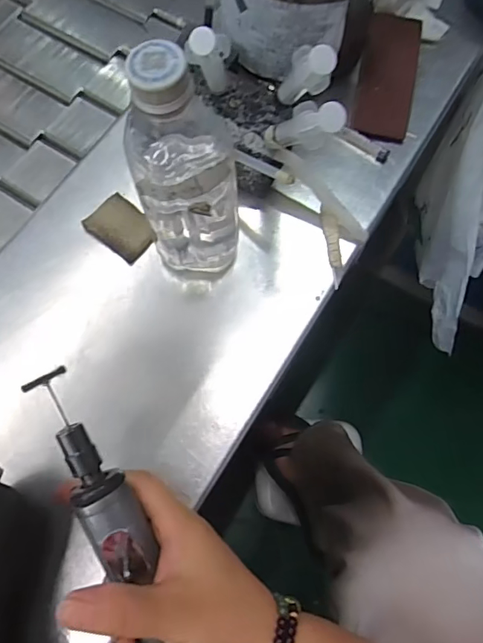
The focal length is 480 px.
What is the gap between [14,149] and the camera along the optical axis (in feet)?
1.573

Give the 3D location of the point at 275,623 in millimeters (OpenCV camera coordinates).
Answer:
(18, 166, 265)

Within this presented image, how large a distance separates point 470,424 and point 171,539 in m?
1.279

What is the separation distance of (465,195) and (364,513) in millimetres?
368

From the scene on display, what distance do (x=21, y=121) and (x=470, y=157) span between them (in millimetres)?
480

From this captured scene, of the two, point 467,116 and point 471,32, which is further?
point 467,116

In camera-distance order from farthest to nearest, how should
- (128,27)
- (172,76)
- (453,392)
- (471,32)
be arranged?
(453,392), (128,27), (471,32), (172,76)

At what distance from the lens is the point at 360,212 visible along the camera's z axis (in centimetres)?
41.5

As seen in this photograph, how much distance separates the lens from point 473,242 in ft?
1.774

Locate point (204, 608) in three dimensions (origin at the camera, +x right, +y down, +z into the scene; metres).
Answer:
(-0.019, 0.146, 0.245)

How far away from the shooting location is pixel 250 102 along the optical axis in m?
0.407

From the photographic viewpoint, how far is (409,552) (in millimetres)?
341

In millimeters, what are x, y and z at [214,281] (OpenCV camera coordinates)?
(-22, -32, 393)

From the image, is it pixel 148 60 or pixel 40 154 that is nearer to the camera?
pixel 148 60

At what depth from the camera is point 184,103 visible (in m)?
0.240

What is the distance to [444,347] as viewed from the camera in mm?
569

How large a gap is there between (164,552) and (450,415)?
130.7 centimetres

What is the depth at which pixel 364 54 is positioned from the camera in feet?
1.517

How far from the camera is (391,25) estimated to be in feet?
1.469

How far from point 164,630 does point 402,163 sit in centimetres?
39.3

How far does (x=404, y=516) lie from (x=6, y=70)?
576 millimetres

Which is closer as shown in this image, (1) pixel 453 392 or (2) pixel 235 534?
(2) pixel 235 534

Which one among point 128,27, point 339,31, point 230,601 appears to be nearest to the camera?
point 230,601
